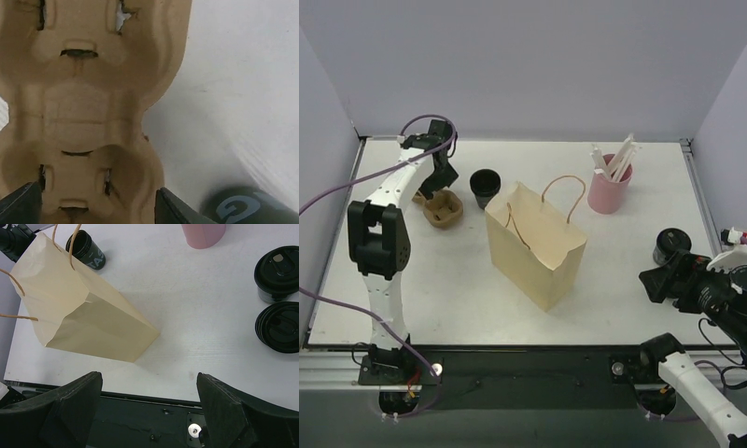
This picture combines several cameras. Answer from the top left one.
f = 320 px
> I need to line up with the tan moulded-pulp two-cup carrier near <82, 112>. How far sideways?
Left by 0.4 in
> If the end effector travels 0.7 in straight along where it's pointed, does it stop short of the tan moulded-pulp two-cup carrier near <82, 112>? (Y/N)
Y
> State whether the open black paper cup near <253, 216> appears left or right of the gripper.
Right
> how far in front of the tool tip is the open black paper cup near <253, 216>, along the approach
0.7 in
